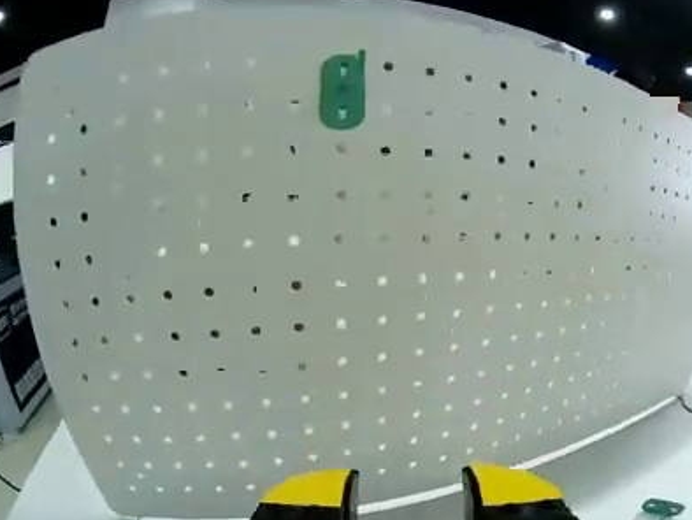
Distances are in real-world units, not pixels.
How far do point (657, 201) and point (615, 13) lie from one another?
3627mm

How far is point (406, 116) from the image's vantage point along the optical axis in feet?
0.664

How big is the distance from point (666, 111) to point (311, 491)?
1.334 feet

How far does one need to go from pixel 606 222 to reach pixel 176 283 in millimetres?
314

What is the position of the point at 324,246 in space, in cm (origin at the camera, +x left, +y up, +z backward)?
(1.3, 0.8, -21.1)

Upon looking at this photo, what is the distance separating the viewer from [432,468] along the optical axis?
0.265 metres

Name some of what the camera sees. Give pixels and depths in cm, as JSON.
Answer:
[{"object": "white pegboard", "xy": [362, 269], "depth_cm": 21.8}, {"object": "loose green hook", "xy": [663, 517], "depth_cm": 17.4}]

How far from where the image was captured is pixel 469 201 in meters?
0.221

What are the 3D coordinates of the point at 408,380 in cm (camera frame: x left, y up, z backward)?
(-4.1, -8.2, -24.0)

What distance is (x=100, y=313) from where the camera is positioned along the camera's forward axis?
19.3cm

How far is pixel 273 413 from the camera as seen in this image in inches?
8.94

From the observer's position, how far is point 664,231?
0.263 metres

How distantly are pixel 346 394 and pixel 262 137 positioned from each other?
16.7 cm

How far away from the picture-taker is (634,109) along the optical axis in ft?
0.751

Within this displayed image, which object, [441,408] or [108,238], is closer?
[108,238]

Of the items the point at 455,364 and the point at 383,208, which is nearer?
the point at 383,208

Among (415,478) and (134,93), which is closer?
(134,93)

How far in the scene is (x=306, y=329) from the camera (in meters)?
0.219
